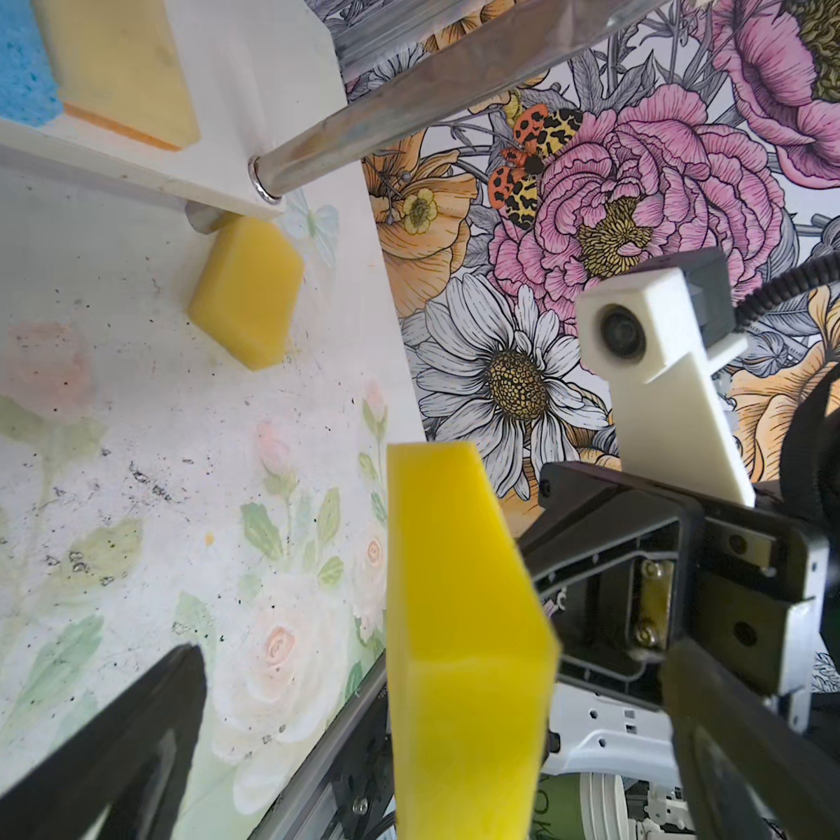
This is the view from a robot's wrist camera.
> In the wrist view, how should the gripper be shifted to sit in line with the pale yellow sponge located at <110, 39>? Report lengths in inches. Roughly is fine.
left: 6 inches / up: 5 inches
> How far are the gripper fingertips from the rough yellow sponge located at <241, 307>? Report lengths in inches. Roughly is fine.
12 inches
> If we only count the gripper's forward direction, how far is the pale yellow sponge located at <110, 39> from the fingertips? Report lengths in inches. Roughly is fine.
8 inches
